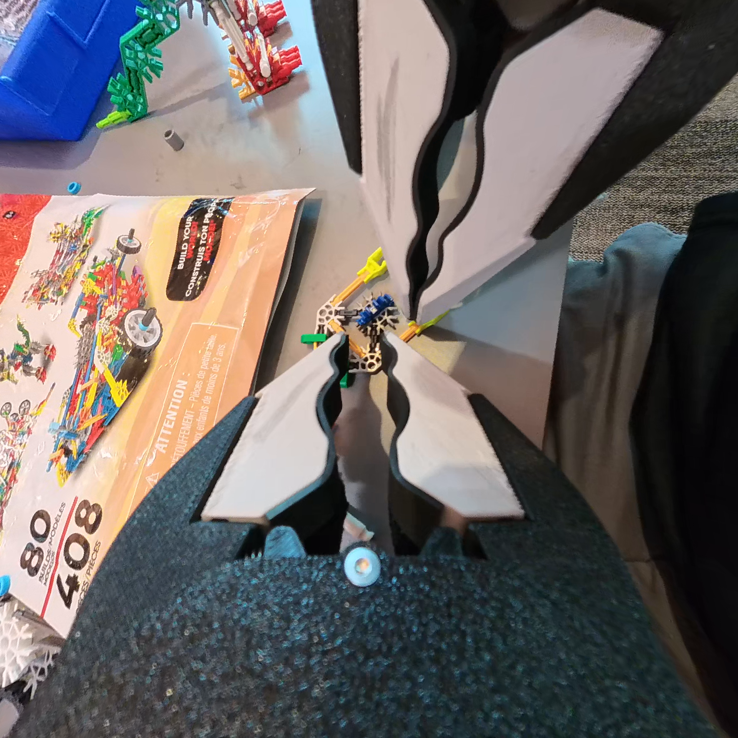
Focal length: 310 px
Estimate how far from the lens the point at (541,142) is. Maybe 7.1 centimeters.
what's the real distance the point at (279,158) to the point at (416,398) I'd say 19.3 centimeters.
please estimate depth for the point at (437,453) 7.6 centimeters, roughly.
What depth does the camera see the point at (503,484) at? That's 6.9 centimeters.
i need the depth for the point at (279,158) About 20.0 centimeters.
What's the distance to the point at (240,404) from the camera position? Roughly 9.2 centimeters.
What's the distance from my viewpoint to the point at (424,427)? About 8.4 centimeters.
